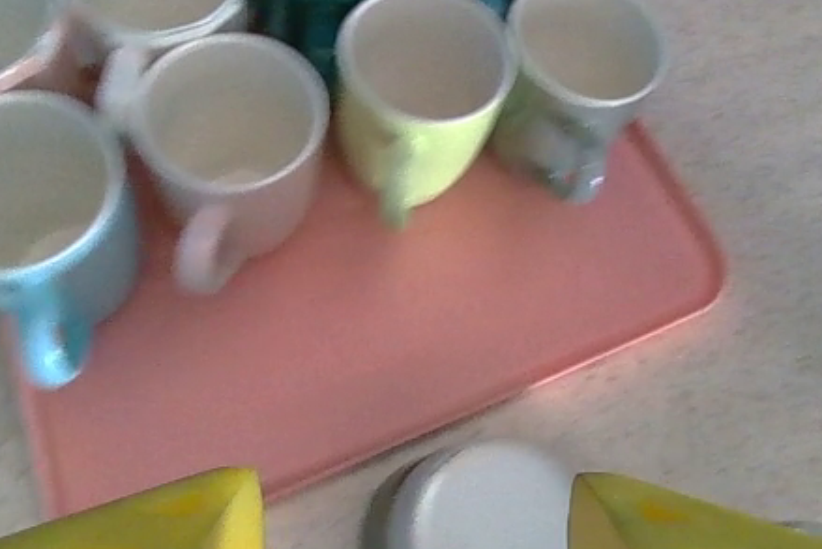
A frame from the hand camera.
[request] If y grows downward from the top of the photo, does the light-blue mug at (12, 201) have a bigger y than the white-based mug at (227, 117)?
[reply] yes
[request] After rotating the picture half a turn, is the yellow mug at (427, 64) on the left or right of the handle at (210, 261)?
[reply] left
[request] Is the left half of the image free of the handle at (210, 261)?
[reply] no
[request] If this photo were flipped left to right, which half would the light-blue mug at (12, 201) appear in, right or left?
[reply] right
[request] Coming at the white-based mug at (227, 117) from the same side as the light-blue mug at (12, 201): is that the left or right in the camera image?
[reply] left
